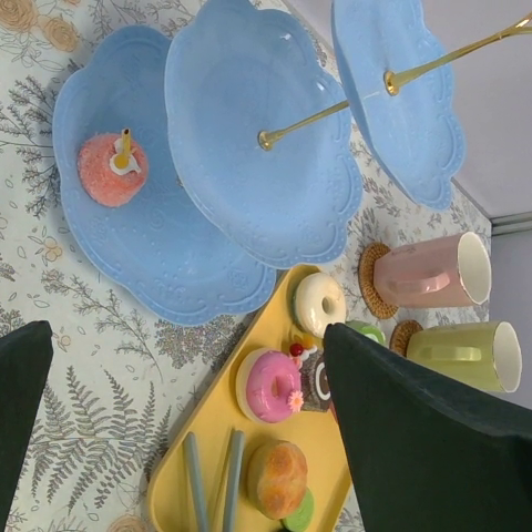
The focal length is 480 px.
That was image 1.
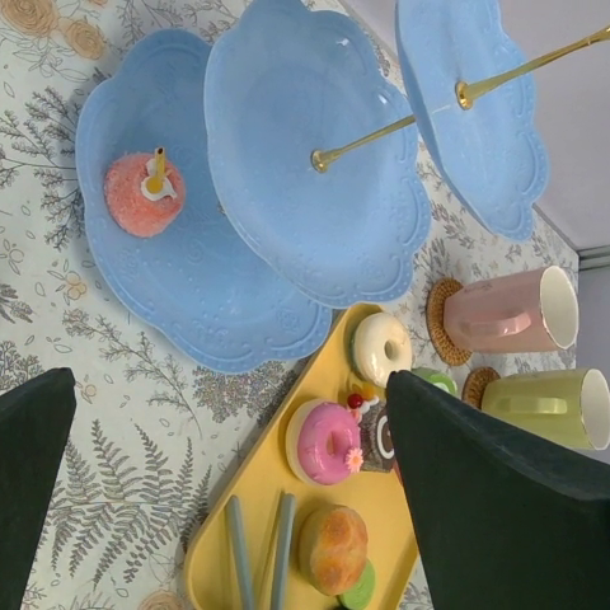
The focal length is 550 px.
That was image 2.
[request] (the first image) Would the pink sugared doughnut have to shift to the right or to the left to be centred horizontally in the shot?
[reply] right
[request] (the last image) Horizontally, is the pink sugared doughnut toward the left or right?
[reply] left
